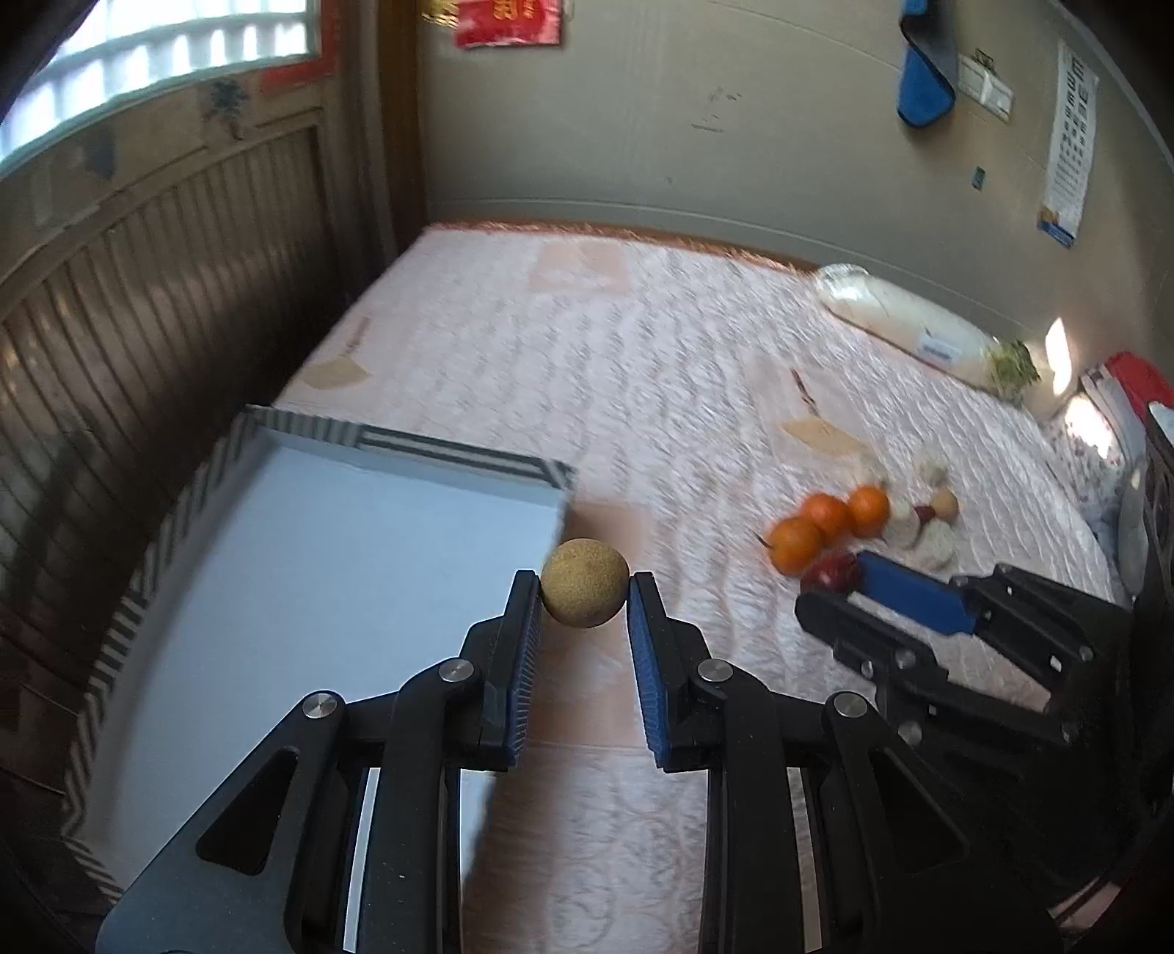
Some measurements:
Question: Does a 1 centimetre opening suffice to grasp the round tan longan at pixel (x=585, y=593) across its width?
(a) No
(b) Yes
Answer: (a) No

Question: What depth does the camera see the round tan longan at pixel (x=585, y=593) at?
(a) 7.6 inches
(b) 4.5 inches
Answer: (b) 4.5 inches

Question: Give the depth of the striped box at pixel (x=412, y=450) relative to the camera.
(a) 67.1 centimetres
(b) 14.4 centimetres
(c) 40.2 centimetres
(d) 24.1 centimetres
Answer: (d) 24.1 centimetres

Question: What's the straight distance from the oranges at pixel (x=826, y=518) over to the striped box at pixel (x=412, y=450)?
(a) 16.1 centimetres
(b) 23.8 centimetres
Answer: (b) 23.8 centimetres

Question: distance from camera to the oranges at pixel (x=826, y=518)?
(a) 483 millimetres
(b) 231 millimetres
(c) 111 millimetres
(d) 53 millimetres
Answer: (b) 231 millimetres

